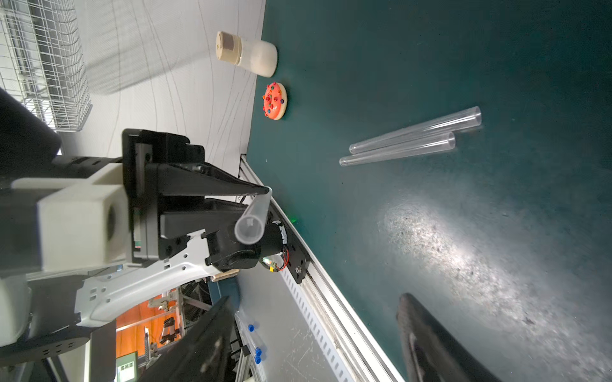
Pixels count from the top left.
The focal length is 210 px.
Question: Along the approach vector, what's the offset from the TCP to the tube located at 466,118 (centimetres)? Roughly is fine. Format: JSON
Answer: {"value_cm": 14}

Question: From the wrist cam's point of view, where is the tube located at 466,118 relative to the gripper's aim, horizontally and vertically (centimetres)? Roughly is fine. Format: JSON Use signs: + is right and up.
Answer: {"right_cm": 13, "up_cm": 5}

